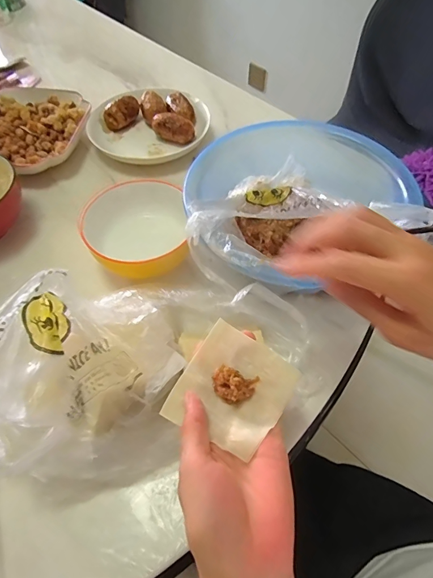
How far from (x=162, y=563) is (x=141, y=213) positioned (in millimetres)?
339

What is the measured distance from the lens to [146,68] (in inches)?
28.37

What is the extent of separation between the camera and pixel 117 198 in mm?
439

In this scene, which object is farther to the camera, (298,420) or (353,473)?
(353,473)

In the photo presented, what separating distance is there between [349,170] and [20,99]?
506mm

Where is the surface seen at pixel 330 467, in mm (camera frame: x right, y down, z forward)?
(172, 269, 577)

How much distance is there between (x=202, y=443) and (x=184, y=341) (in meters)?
0.134

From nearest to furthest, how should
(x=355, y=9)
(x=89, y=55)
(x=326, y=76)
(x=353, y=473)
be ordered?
(x=353, y=473), (x=89, y=55), (x=355, y=9), (x=326, y=76)

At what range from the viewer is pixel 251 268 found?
1.158 ft

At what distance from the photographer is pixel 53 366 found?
0.297m

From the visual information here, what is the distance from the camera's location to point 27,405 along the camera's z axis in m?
0.266

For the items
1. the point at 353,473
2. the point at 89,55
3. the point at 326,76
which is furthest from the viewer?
the point at 326,76

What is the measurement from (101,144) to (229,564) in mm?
532

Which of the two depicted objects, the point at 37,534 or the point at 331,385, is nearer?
the point at 37,534

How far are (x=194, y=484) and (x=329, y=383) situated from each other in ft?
0.613

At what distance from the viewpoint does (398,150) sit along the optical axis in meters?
1.163

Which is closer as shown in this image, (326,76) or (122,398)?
(122,398)

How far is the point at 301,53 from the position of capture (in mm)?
1472

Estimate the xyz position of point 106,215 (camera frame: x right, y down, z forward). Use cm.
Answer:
(-12.4, -8.3, 43.7)

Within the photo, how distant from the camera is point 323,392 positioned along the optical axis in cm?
36.3

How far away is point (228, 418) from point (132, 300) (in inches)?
5.32

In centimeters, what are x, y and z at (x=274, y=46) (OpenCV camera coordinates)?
(22.0, -92.3, 149.2)

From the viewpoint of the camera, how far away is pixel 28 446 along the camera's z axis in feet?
0.898
